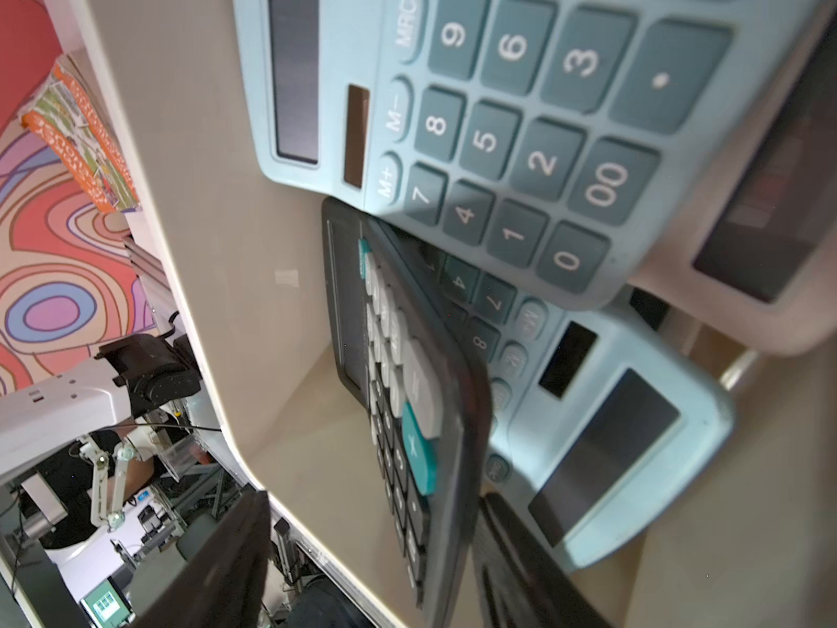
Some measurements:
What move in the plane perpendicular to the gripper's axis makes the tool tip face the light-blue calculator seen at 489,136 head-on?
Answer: The move is 3.3 cm right and 8.5 cm up.
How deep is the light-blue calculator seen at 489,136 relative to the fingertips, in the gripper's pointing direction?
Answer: 5.4 cm from the fingertips.
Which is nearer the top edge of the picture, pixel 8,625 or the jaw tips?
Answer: The jaw tips are closer to the top edge than pixel 8,625.
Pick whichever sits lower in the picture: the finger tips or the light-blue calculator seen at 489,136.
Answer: The finger tips are lower in the picture.
